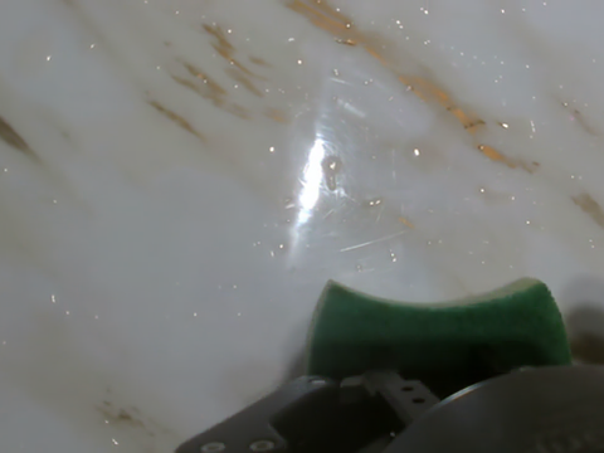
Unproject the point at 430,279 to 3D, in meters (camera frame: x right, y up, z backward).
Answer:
(0.054, -0.023, -0.237)

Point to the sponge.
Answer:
(438,330)

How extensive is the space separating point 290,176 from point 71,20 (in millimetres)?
115

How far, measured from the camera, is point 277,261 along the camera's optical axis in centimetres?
24.0

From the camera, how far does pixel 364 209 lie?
0.787 feet

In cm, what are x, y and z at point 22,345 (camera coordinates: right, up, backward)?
(-11.5, -4.9, -24.3)

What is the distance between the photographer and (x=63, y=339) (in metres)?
0.242

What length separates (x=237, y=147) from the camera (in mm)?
244

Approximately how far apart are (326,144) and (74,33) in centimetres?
11.7

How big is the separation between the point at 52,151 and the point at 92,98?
0.091 ft

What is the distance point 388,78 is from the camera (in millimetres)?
243

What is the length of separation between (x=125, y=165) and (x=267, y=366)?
10.4 cm

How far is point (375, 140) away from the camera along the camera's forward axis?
0.241 meters

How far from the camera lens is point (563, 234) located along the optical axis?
0.235 m

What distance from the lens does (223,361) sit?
9.40 inches
